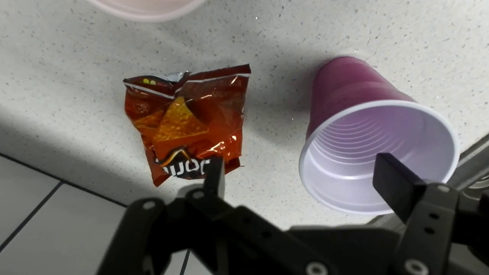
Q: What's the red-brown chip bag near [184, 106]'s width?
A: About 9.3 cm across.
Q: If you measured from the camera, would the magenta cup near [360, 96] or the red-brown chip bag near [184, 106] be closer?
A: The magenta cup is the nearer one.
